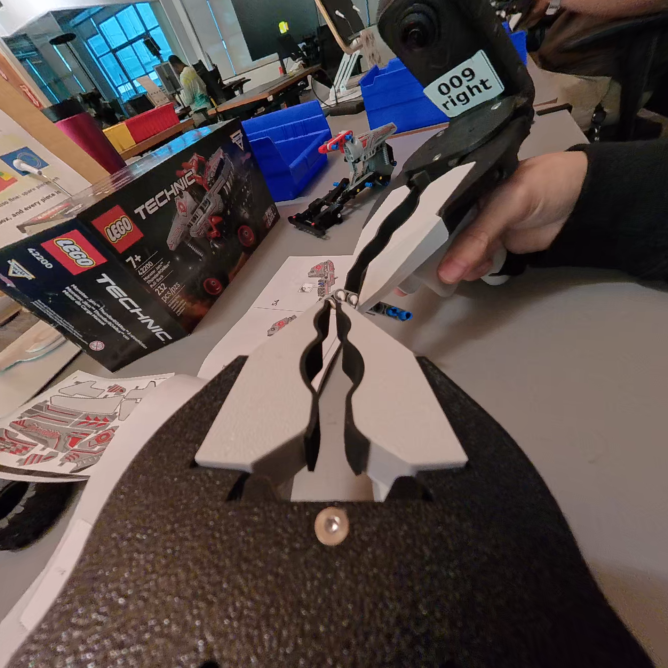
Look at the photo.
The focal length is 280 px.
How far off is the spot at 31,273 from whoever took this picture in cm? Answer in JSON.
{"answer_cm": 22.9}

For this image, determine the depth of the spot at 163,137. In cm, please. Answer in JSON.
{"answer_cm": 170.1}

Next, the distance between the spot at 255,636 and the spot at 382,657. In cm, please. Answer in JSON.
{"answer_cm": 1.7}

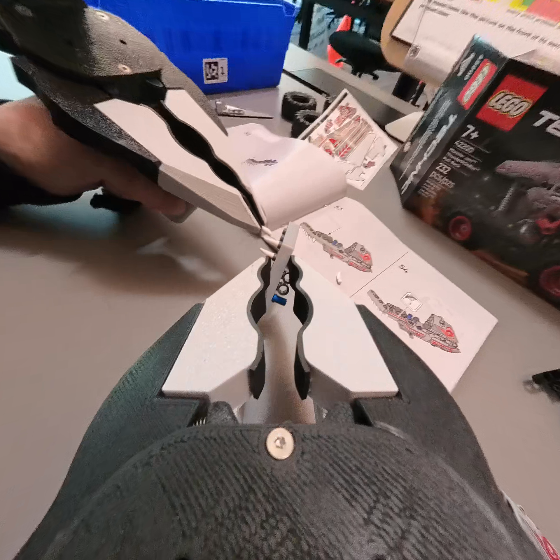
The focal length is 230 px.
How far off is the spot at 38,512 from whoever took this picture in cm? Answer in JSON.
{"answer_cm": 11.0}

For this image, determine the depth of the spot at 64,283. In cm, please. Answer in JSON.
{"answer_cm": 17.3}

Next, the distance between the spot at 399,39 and the spot at 24,199. In cm, please. Answer in JSON.
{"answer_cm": 46.3}

